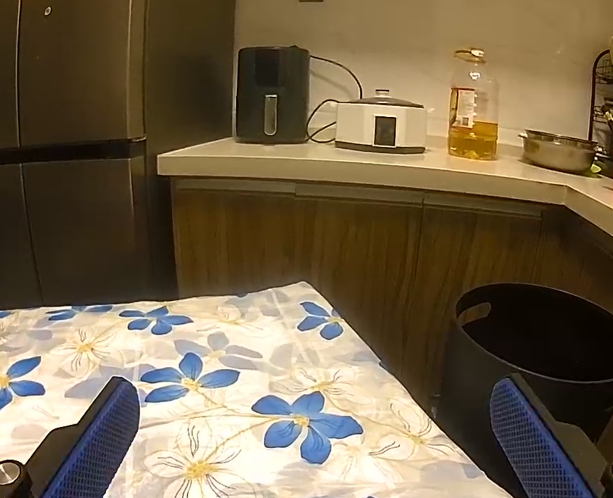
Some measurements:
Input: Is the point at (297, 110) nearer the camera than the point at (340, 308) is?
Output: no
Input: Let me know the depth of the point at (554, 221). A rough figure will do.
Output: Approximately 89 cm.
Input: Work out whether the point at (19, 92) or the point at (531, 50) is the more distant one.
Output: The point at (531, 50) lies farther out.
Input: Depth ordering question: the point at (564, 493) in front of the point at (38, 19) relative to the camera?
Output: yes
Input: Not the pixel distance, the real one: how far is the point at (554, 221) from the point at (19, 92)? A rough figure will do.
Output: Looks like 135 cm.
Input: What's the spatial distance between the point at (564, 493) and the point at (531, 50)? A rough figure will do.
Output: I get 157 cm.
